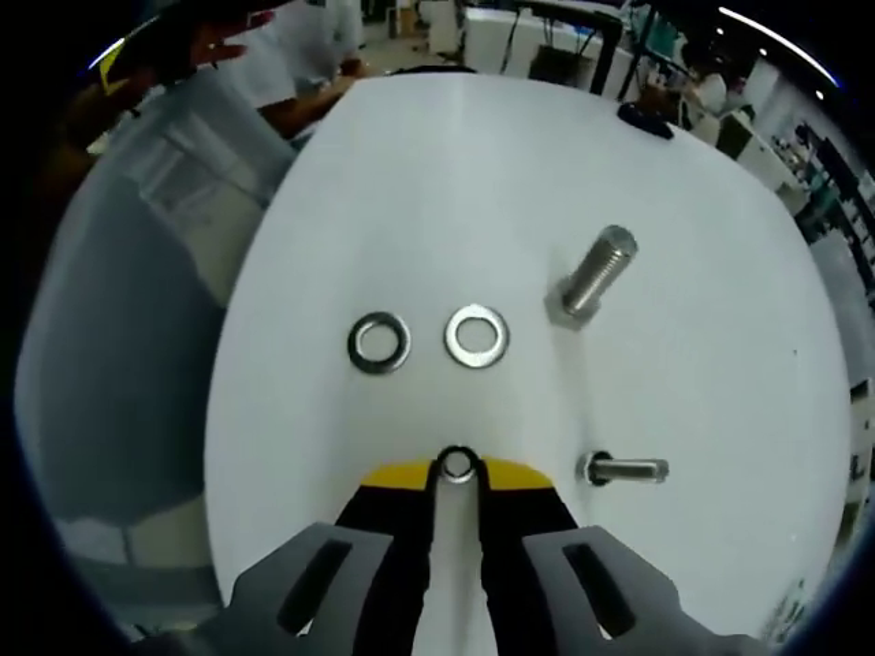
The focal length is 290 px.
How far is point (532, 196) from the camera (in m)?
0.202
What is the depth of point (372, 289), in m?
0.169
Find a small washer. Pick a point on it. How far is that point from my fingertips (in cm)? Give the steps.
Where the fingertips would meet: pixel (456, 465), depth ~ 12.5 cm
Small washer: pixel (484, 358), depth ~ 15.2 cm
Ahead = object depth - fingertip depth = 15.2 - 12.5 = 2.7 cm
Right of the fingertips ~ 1.5 cm
Down from the fingertips ~ -4.8 cm
Distance = sqrt(ahead**2 + right**2 + down**2) = sqrt(2.7**2 + 1.5**2 + (-4.8)**2) = 5.7 cm
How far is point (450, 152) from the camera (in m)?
0.224
